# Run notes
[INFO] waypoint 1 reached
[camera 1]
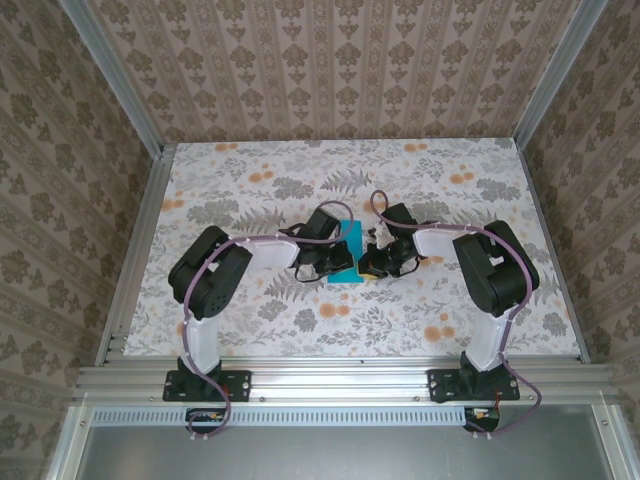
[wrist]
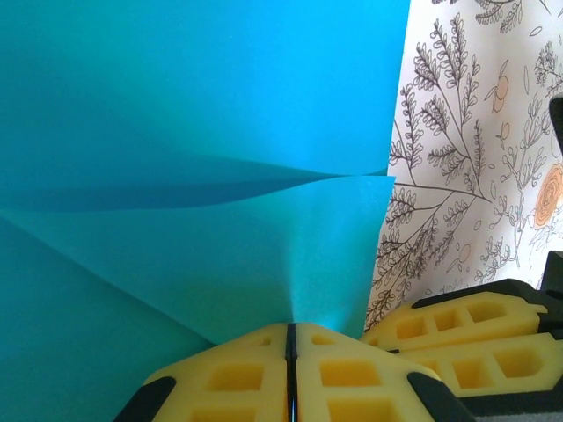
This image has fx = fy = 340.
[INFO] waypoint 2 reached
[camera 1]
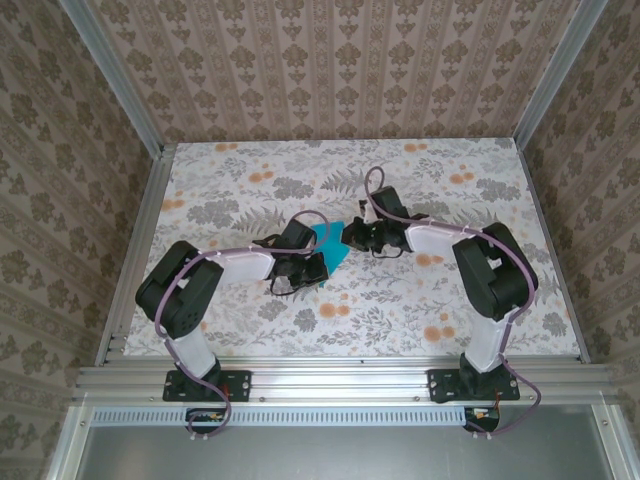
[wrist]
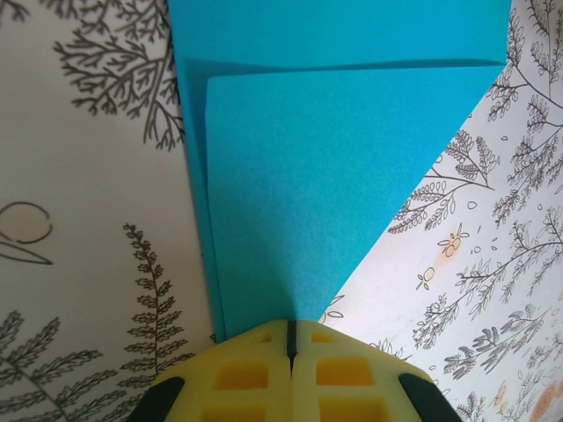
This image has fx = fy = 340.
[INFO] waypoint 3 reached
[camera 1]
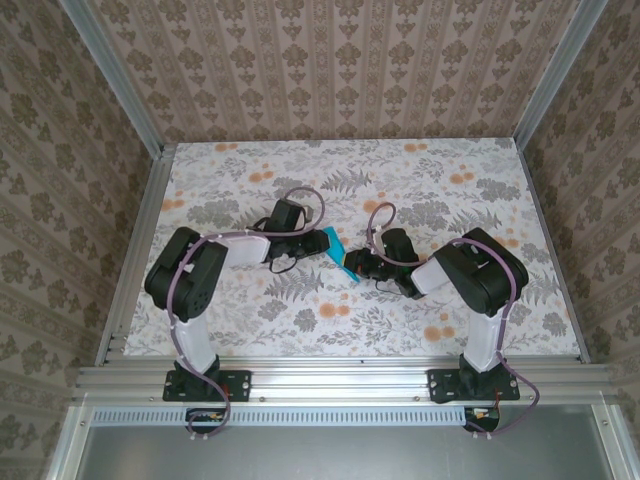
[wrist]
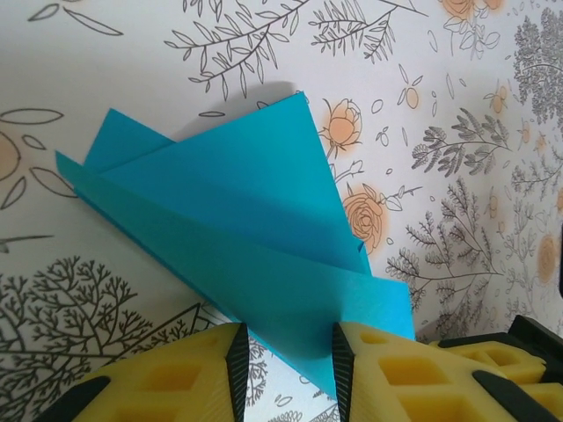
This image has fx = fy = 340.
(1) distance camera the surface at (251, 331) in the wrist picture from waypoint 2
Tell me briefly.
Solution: Its depth is about 8.3 centimeters.
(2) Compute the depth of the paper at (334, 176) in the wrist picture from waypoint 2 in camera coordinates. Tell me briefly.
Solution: The paper at (334, 176) in the wrist picture from waypoint 2 sits about 8.5 centimeters away.
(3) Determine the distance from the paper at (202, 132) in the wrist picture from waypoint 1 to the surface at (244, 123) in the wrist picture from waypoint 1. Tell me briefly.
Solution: ~0.9 centimeters
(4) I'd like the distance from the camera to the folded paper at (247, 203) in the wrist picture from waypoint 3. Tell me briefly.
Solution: It's roughly 9.9 centimeters from the lens.
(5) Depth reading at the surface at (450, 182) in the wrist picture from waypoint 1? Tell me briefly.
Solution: That's 12.8 centimeters.
